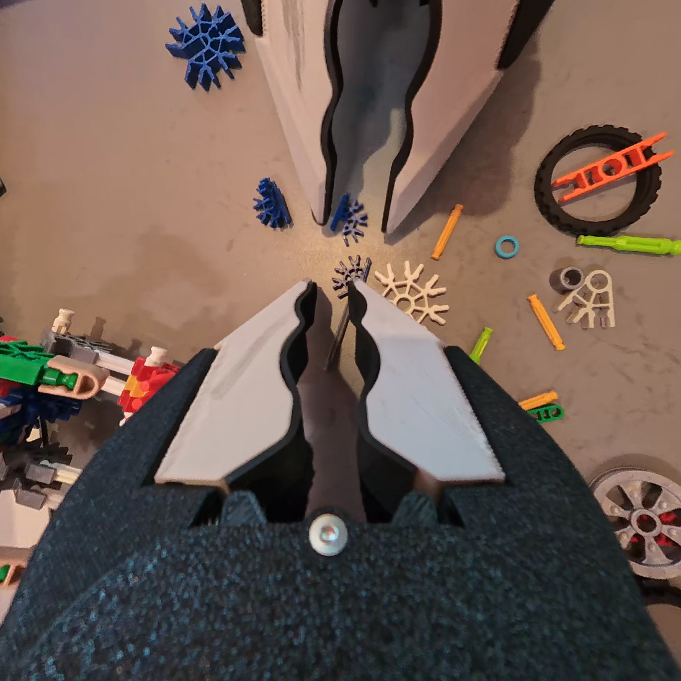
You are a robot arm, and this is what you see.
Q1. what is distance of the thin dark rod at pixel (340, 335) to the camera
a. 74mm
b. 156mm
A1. b.

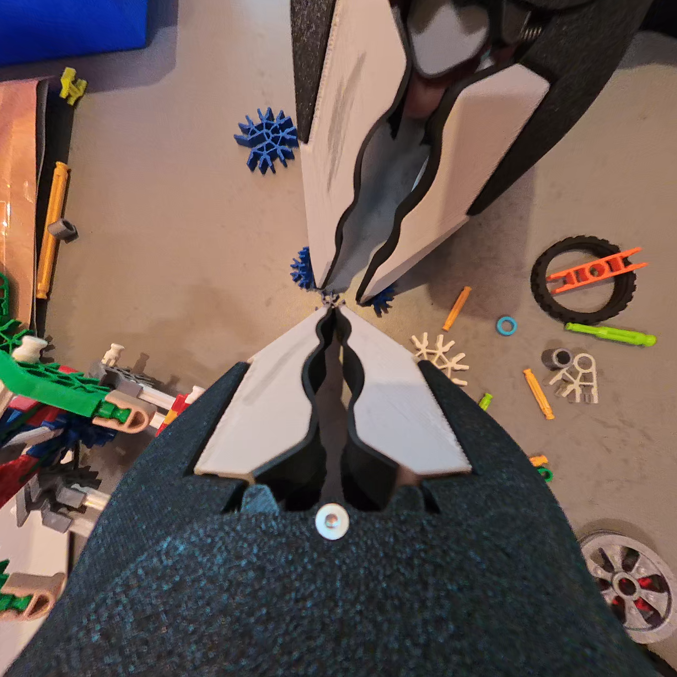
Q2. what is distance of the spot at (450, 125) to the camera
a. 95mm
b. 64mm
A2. a.

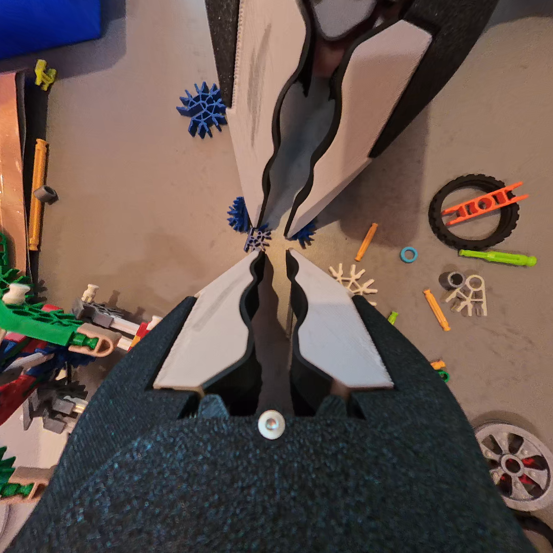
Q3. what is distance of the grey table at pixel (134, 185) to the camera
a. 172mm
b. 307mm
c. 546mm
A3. a.

